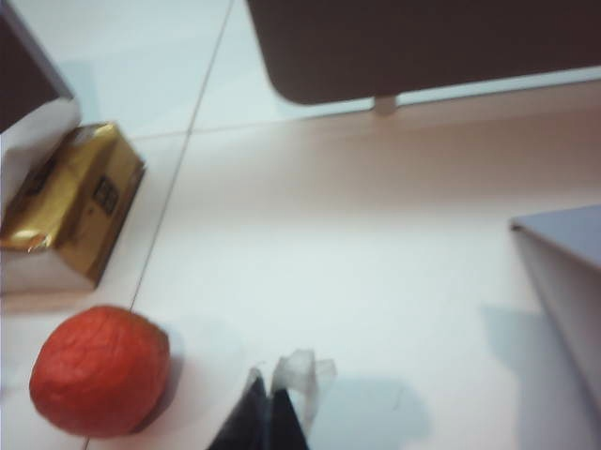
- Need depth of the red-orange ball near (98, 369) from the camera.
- 22.1 centimetres.
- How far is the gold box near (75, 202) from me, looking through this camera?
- 32.3 centimetres.
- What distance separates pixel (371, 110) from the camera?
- 40.8 centimetres.
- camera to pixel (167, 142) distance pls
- 44.1 centimetres.
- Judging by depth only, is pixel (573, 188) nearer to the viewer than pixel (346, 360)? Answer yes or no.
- No.
